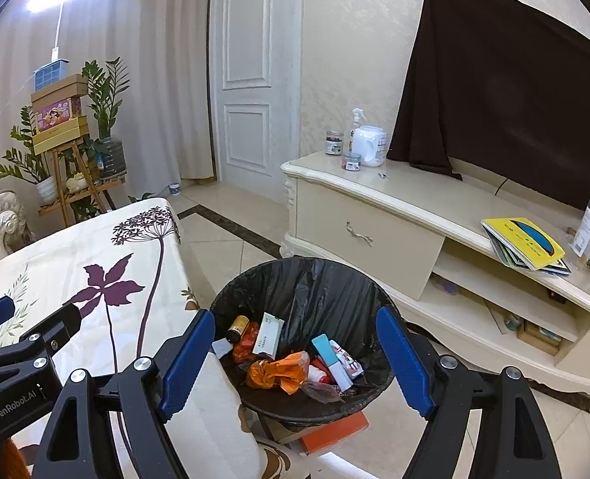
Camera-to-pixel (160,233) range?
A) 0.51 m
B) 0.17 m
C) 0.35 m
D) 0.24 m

C

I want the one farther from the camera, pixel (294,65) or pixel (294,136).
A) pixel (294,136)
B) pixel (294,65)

A

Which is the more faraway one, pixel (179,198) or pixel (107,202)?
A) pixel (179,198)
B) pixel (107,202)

A

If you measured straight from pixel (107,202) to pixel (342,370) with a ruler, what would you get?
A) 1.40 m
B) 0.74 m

A

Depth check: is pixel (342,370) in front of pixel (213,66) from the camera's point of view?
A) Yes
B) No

A

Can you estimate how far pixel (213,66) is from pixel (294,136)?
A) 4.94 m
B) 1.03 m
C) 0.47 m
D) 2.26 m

B

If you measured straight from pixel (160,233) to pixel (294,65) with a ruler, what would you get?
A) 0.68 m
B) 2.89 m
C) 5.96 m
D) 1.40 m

D

